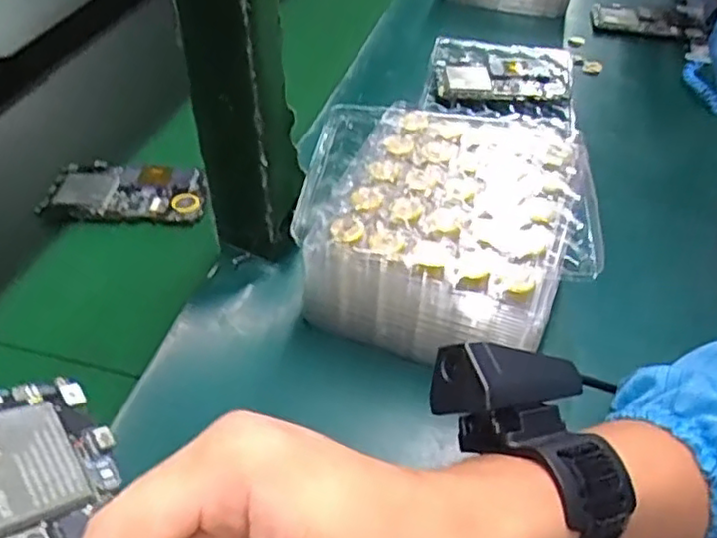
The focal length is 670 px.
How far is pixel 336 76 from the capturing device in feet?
4.19

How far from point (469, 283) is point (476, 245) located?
2.5 cm

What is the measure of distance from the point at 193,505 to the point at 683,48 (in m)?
0.73

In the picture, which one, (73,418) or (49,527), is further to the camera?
(73,418)

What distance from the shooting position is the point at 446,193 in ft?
1.33

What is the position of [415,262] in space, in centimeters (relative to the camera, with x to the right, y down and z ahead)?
(3.2, -0.4, 36.8)

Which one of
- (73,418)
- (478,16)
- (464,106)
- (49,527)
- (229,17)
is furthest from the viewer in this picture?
(478,16)

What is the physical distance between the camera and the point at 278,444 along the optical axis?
0.21 metres

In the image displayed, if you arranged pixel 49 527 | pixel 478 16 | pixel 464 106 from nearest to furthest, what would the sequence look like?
pixel 49 527 < pixel 464 106 < pixel 478 16

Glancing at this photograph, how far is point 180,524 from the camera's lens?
0.20 metres

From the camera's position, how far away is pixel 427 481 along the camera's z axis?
231 millimetres

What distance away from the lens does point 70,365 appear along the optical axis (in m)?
0.42

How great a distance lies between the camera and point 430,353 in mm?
392

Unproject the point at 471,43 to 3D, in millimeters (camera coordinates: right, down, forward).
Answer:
(115, -229, 675)

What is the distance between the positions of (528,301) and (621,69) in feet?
1.40

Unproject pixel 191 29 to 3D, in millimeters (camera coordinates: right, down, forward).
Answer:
(-86, -124, 350)

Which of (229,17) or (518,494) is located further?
(229,17)

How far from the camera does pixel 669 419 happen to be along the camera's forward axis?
28.6 centimetres

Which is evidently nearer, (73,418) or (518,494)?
(518,494)

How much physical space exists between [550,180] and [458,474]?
22.6cm

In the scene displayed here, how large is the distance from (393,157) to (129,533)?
292 millimetres

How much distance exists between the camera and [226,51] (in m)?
0.35

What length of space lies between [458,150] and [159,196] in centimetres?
24.2
